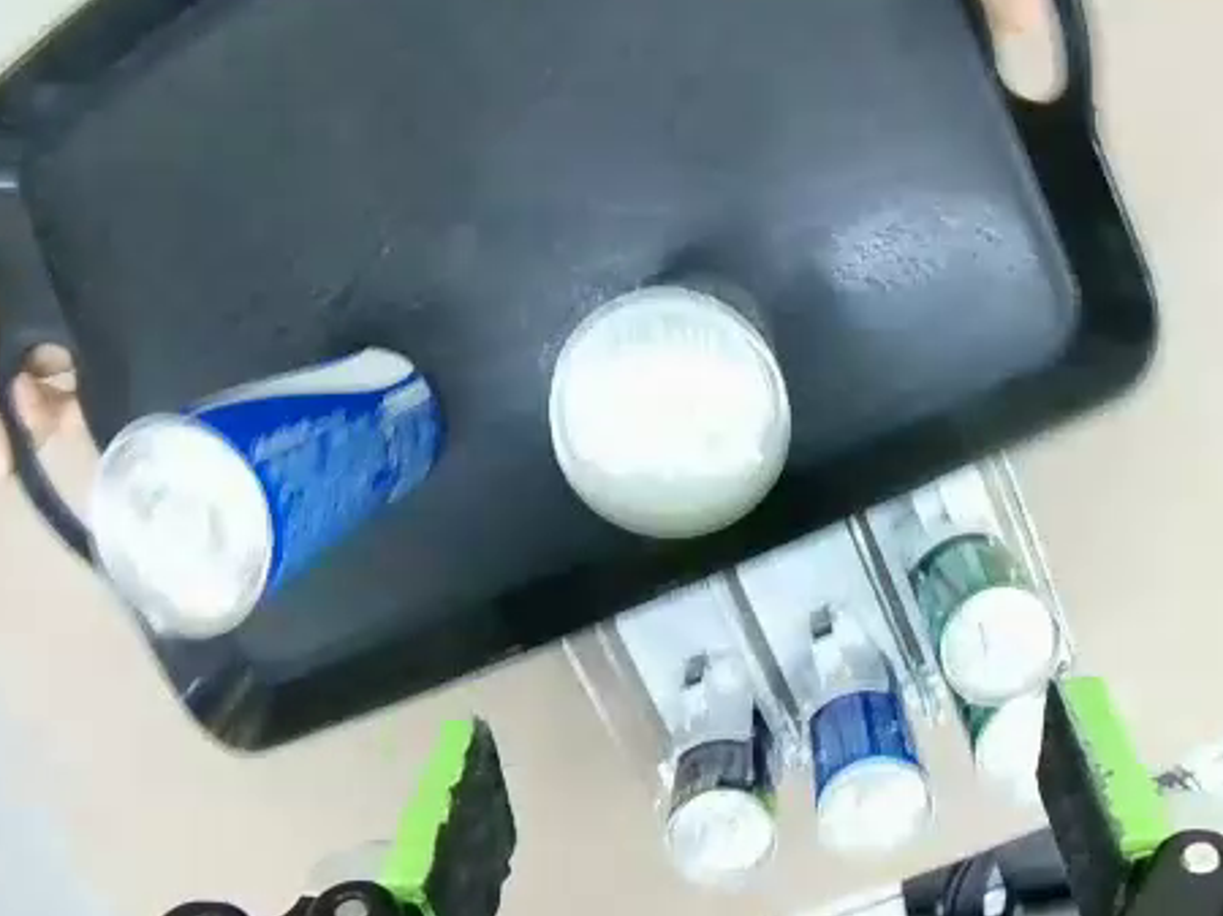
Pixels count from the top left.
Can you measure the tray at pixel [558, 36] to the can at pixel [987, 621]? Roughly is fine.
approximately 0.28 m
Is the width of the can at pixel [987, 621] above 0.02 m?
yes
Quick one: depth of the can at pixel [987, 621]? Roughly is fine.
approximately 0.38 m
